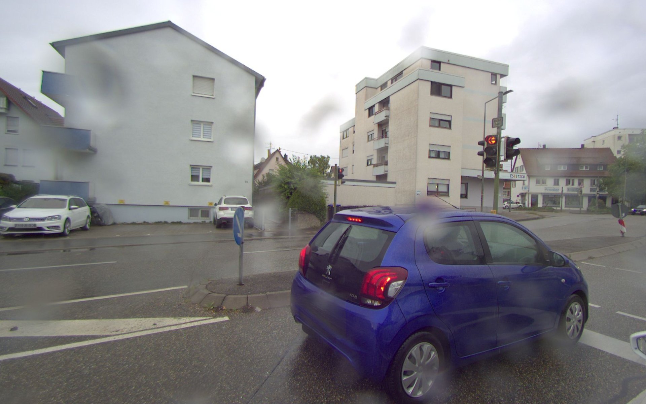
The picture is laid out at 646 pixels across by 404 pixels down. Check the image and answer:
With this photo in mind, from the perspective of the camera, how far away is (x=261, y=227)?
15836 millimetres

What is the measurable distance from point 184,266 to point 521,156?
2898 inches

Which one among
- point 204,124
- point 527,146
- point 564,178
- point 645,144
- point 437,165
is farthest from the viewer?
point 527,146

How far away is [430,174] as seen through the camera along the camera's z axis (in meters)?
30.4

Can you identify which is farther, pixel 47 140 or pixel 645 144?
pixel 645 144

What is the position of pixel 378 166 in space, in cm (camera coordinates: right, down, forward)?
(563, -389, 3513)

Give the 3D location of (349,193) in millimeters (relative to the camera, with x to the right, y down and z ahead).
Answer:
(1481, -664, 20611)

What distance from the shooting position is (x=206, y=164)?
20531 millimetres

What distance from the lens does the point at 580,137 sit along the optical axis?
7948cm

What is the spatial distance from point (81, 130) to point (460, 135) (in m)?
31.4

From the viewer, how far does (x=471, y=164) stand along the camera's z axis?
3425cm

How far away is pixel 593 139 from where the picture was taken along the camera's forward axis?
74.5 meters

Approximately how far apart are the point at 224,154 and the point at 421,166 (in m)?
17.7

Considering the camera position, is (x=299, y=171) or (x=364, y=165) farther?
(x=364, y=165)

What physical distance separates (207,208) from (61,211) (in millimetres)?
8847

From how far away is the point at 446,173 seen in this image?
102 ft

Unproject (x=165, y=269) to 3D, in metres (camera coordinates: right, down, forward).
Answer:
(-9.52, 3.69, 19.65)

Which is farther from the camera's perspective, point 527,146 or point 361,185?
point 527,146

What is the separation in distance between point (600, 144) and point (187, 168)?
86.3m

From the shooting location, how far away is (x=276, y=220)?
22026mm

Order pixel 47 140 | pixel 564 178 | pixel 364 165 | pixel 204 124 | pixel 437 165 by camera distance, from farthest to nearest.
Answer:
pixel 564 178 > pixel 364 165 > pixel 437 165 > pixel 204 124 > pixel 47 140

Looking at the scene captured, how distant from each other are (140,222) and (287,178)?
29.1 feet

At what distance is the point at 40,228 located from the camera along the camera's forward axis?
11201mm
